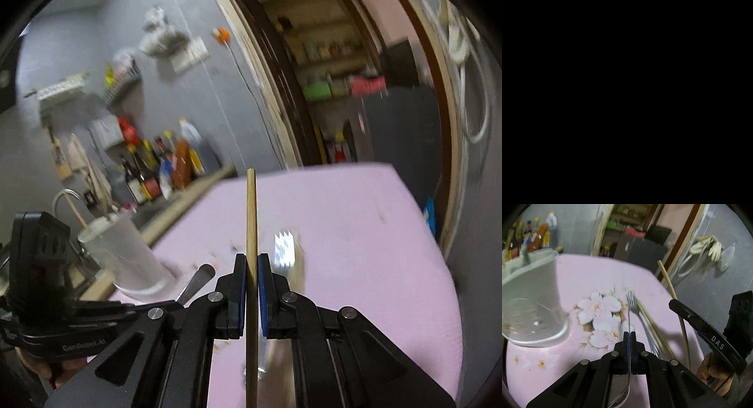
Farther one, point (294, 288) or the single wooden chopstick at pixel (251, 213)?

I think point (294, 288).

what is distance of point (281, 226) to the camera

That's 28.3 cm.

Distance from camera: which is greater, point (386, 116) or point (343, 238)?

Farther: point (386, 116)

Point (228, 213) or point (298, 214): which one is nearer the camera?

It looks like point (298, 214) is nearer.

distance from camera to point (350, 207)?

Depth: 25.7 cm.

